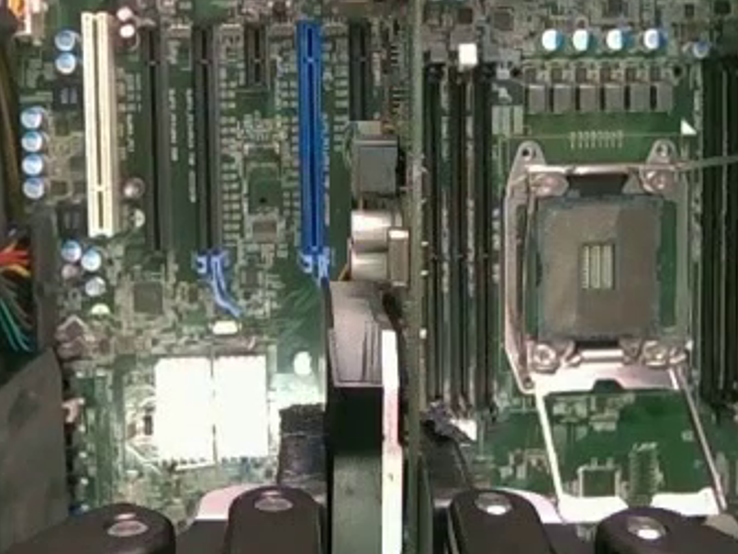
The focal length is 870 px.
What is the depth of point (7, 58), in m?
0.34
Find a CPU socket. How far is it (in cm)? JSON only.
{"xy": [596, 231], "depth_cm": 35.3}
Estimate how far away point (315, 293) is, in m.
0.35
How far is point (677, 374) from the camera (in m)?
0.35
